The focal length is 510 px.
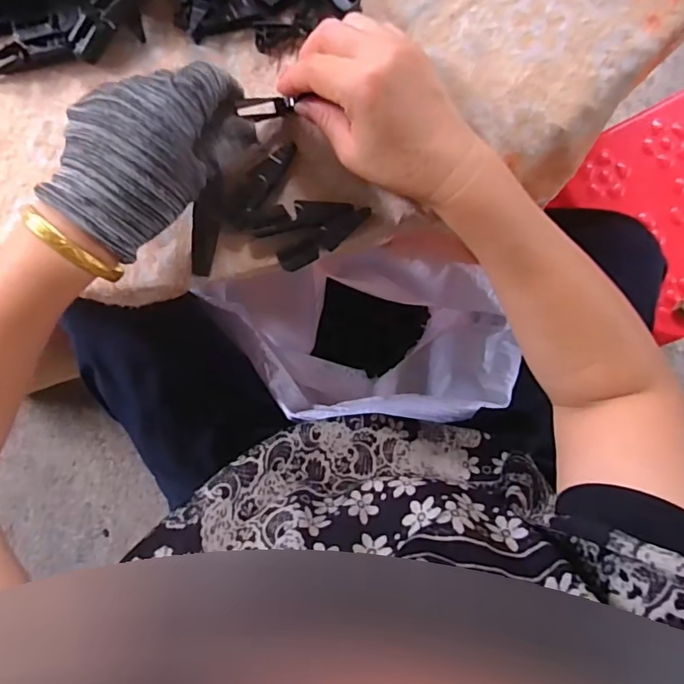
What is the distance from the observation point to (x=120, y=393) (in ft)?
1.50

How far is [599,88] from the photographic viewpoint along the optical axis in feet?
1.06

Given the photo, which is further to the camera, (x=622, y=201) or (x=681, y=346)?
(x=681, y=346)

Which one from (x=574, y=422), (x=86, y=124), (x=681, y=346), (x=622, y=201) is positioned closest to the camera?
(x=86, y=124)

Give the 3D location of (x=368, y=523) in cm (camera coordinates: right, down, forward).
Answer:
(1.7, 11.4, 31.8)

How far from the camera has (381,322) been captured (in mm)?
964

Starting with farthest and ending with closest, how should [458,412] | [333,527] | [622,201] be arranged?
[622,201] > [458,412] > [333,527]

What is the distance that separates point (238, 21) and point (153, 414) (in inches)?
12.59

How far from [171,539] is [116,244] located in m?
0.16

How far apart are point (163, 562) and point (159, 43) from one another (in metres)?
0.32

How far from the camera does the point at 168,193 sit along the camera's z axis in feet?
0.89

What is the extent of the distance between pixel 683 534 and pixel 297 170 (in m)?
0.31

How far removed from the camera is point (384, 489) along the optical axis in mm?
340

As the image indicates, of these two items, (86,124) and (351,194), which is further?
(351,194)

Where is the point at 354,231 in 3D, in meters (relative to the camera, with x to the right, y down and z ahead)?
(0.008, -0.073, 0.335)

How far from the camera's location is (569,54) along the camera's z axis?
0.32 meters

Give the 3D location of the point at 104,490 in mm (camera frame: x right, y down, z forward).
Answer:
(-514, 321, 1097)

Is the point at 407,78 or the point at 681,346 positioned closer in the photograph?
the point at 407,78

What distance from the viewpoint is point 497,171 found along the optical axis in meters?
0.29

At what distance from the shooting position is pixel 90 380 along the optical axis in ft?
1.50

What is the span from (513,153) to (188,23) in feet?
0.73

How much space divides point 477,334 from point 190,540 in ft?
1.11

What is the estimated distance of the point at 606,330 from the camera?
0.33m
